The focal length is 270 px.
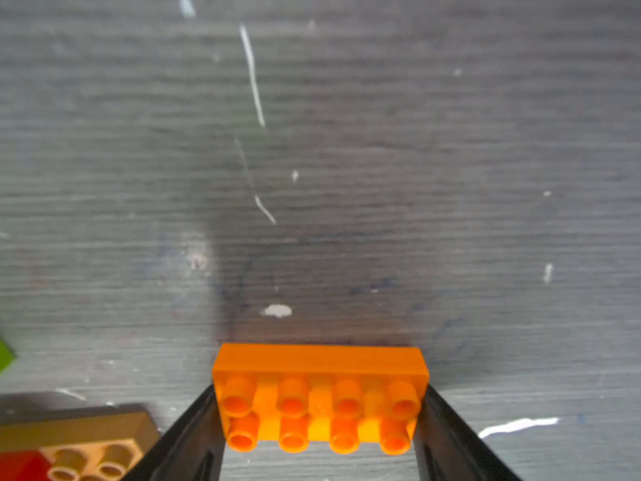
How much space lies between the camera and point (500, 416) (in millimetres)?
99

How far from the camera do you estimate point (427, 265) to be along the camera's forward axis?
0.236 ft

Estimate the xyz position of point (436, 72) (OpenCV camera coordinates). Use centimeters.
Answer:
(2.3, -3.1, 5.4)

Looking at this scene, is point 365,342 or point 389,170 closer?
point 389,170

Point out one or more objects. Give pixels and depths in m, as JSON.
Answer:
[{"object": "orange brick", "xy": [319, 395], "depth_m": 0.082}]

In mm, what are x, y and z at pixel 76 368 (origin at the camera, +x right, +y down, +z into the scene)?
(-79, 39, 89)

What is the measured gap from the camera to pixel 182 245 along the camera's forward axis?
70 millimetres

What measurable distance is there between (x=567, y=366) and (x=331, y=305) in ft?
0.274

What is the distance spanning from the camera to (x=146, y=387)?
0.093m

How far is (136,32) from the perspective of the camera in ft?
0.169

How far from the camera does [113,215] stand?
0.220ft

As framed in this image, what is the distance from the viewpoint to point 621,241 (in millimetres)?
69

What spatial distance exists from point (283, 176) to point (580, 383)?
120mm

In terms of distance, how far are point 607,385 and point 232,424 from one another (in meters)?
0.129

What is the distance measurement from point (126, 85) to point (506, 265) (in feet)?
0.320

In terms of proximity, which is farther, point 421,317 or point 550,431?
point 550,431

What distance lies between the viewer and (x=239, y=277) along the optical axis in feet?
0.243

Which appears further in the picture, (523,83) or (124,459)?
(124,459)
